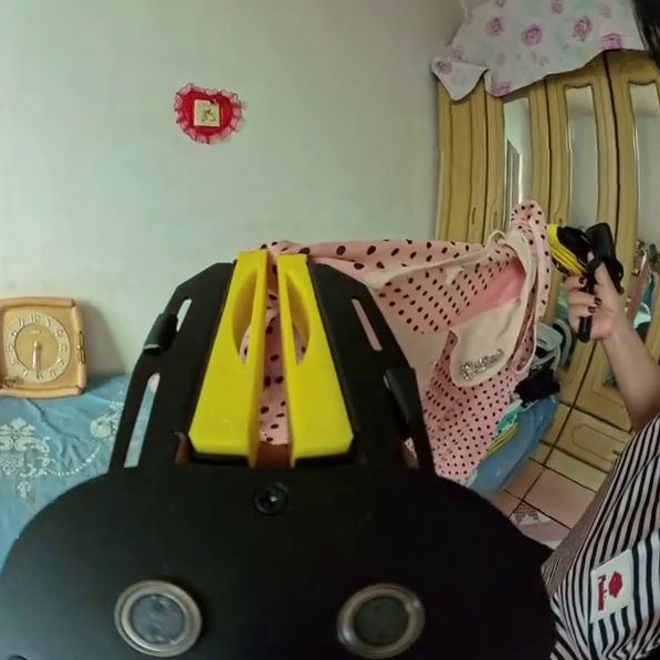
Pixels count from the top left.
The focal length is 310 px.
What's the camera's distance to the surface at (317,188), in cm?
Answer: 142.1
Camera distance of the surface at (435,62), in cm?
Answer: 145.8
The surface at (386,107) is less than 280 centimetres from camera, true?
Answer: Yep
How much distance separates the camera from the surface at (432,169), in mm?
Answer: 1848
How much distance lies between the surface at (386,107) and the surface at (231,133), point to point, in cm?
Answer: 96.1
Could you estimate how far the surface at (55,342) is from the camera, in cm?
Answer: 93.9
